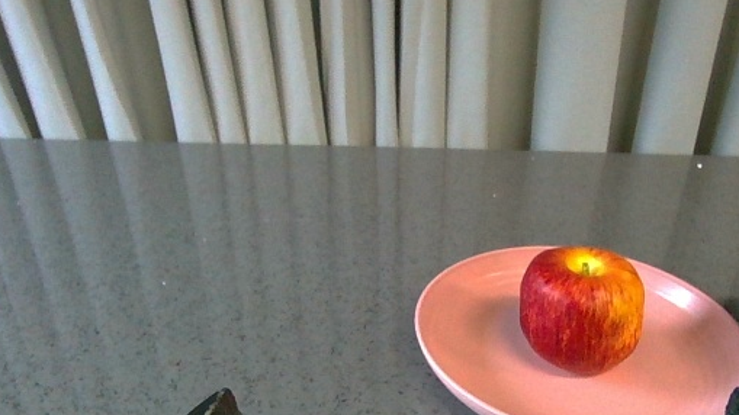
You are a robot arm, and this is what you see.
> To move the plate @ (661, 401) closer to the middle of the picture, which way would it have to go, right or left?
Left.
> Pushing it away from the image centre, which direction does the apple go: left or right?
Right.
